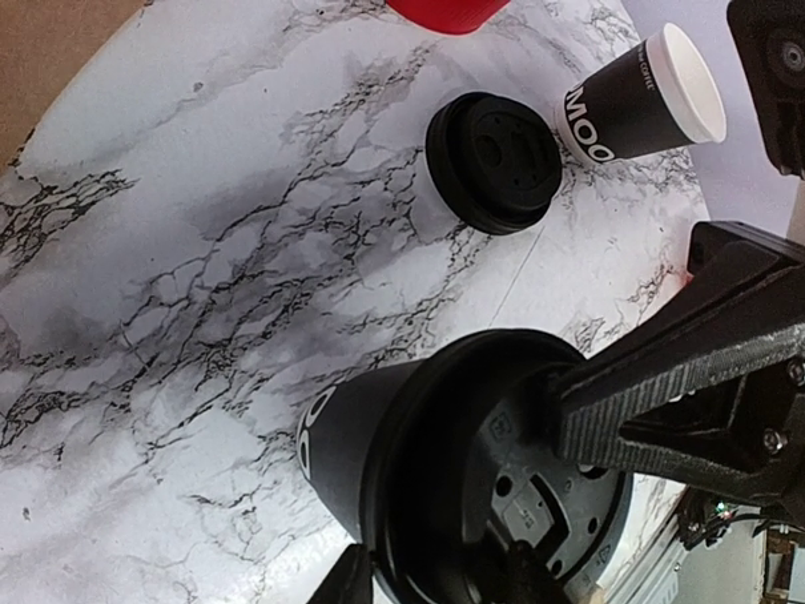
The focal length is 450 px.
Gripper fingertips to the cup, straight line: at most 30 inches?
(A) Yes
(B) No
=> A
I need the cup at the black lid. Do I move it left or right in the picture?
(A) left
(B) right
=> A
